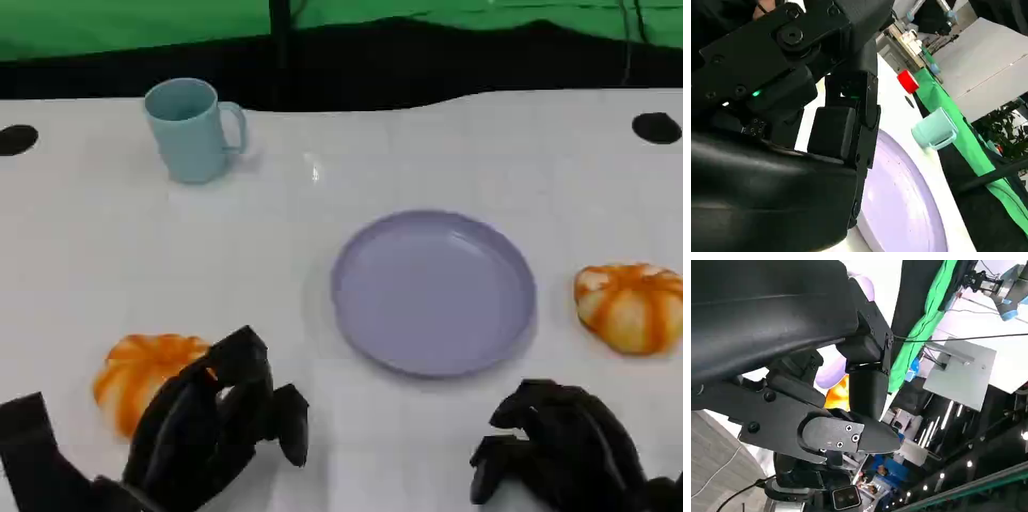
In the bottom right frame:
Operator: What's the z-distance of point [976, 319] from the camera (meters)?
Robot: 1.622 meters
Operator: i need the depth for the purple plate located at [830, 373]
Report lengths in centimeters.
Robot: 40.4 centimeters
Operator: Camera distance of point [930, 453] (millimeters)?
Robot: 4638 millimeters
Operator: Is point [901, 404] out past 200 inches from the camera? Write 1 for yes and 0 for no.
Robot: 0
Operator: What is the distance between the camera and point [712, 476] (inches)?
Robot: 55.0 inches
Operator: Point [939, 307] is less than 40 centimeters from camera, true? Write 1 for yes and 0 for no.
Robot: 0
